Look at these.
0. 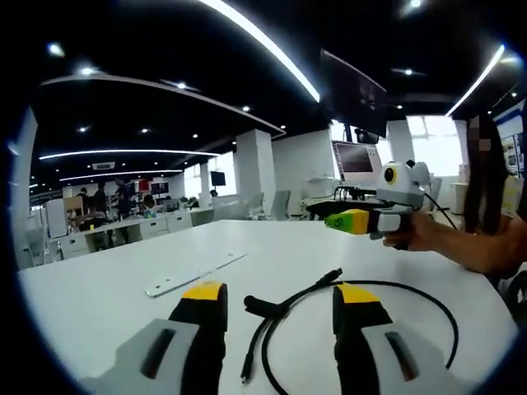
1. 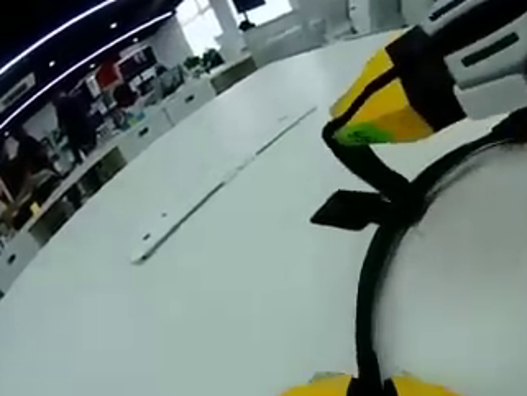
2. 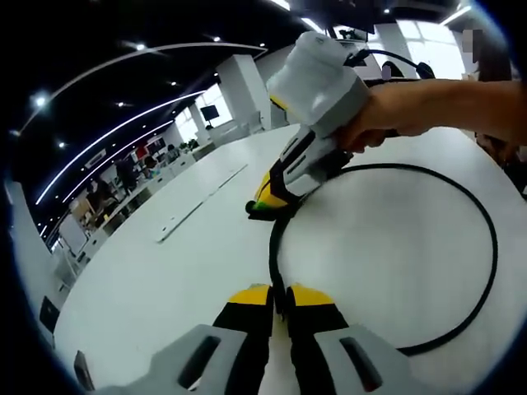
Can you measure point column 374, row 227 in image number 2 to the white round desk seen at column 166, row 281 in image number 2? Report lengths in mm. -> 253 mm
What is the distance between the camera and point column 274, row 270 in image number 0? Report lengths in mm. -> Roughly 359 mm from the viewpoint.
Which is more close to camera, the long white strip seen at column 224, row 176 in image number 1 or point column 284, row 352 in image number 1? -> Point column 284, row 352 in image number 1 sits closer.
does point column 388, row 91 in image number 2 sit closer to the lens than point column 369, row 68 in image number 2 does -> yes
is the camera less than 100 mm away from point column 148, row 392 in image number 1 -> no
